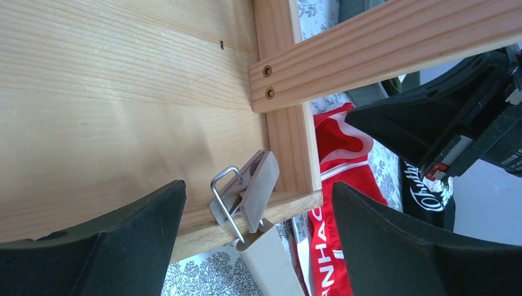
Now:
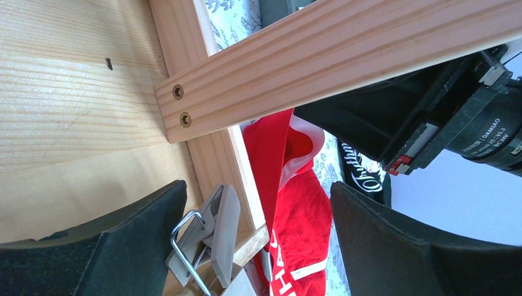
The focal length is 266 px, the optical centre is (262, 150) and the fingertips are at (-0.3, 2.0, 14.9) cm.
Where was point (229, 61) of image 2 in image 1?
[314, 46]
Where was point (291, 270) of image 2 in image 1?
[333, 248]
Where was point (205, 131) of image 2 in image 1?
[285, 102]
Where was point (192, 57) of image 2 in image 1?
[281, 46]
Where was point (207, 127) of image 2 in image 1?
[288, 99]
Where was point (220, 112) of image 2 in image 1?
[300, 87]
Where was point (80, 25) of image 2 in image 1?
[208, 16]
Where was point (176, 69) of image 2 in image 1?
[267, 55]
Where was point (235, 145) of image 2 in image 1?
[306, 119]
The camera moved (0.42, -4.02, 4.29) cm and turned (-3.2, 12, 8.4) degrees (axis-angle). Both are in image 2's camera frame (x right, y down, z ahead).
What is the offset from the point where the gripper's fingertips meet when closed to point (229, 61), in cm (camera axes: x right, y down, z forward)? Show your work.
Match in image 1: (314, 46)
Lens distortion: small
With the camera's turn undone = (314, 46) rotated by (3.2, -12, -8.4) degrees = (241, 27)
Disparity in y = 27 − 61 = -34 px
Pixels from centre = 27 − 150 = -123 px
Depth = (focal length × move down − pixels from centre × move ahead) ÷ disparity = (266 × (-4.02) − (-123) × 4.29) ÷ (-34) = (-1069.32 − (-527.67)) ÷ (-34) = -541.65 ÷ (-34) = 15.9 cm
Right of the camera = (x − centre x) × depth ÷ focal length = (229 − 262) × 15.9 ÷ 266 = -2.0 cm
Down from the camera = (y − centre y) × depth ÷ focal length = (61 − 150) × 15.9 ÷ 266 = -5.3 cm
Offset = (right, down, depth) − fingertips = (-2.0, -5.3, 15.9) − (-0.3, 2.0, 14.9) = (-1.7, -7.3, 1.0) cm
Between the fingers? no
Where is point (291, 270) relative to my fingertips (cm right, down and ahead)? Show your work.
Match in image 1: (333, 248)
Lens distortion: small
With the camera's turn undone = (333, 248) rotated by (3.2, -12, -8.4) degrees = (287, 221)
Disparity in y = 221 − 270 = -49 px
Pixels from centre = 221 − 150 = 71 px
Depth = (focal length × move down − pixels from centre × move ahead) ÷ disparity = (266 × (-4.02) − 71 × 4.29) ÷ (-49) = (-1069.32 − 304.59) ÷ (-49) = -1373.91 ÷ (-49) = 28.0 cm
Right of the camera = (x − centre x) × depth ÷ focal length = (291 − 262) × 28.0 ÷ 266 = 3.1 cm
Down from the camera = (y − centre y) × depth ÷ focal length = (270 − 150) × 28.0 ÷ 266 = 12.6 cm
Offset = (right, down, depth) − fingertips = (3.1, 12.6, 28.0) − (-0.3, 2.0, 14.9) = (3.4, 10.6, 13.1) cm
Between the fingers? no
